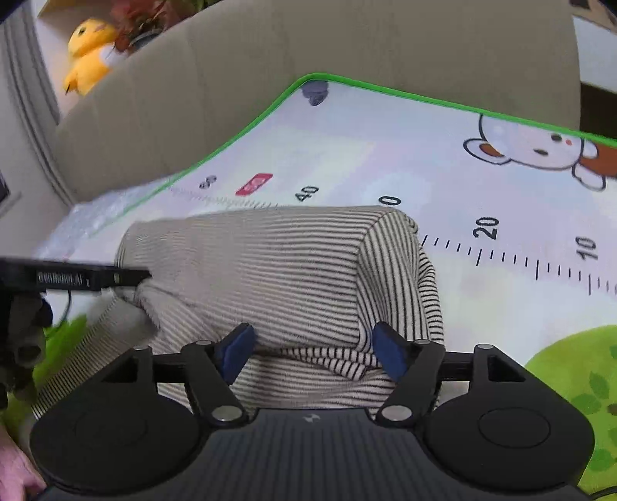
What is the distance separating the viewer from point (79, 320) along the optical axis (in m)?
0.255

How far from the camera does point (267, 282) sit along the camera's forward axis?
15.3 cm

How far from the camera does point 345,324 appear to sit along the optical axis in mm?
137

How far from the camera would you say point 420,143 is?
339 millimetres

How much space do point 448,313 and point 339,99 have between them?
0.382 metres

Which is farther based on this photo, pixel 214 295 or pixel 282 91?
pixel 282 91

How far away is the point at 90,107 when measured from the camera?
52.6 cm

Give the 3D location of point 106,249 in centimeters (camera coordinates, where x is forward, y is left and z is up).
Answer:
(35.8, 31.5, 1.9)

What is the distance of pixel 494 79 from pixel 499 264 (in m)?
0.353

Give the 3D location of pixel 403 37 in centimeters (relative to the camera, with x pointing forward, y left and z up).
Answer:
(32.8, -13.9, 34.4)

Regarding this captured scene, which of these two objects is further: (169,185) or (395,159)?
(169,185)

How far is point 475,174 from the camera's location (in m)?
0.273

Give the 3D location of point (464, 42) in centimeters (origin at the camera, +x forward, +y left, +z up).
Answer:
(29.8, -23.2, 33.6)

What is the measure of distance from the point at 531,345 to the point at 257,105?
20.62 inches

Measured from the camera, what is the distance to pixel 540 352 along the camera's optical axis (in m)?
0.123

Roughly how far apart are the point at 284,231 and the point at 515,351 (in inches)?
6.04

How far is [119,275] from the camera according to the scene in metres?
0.182

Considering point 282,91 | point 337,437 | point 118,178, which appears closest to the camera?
point 337,437

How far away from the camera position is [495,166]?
0.276 m

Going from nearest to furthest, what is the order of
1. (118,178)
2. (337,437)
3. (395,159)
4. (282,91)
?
(337,437), (395,159), (282,91), (118,178)

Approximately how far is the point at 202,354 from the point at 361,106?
42.6 centimetres

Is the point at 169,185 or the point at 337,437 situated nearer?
the point at 337,437

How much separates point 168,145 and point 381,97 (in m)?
0.467
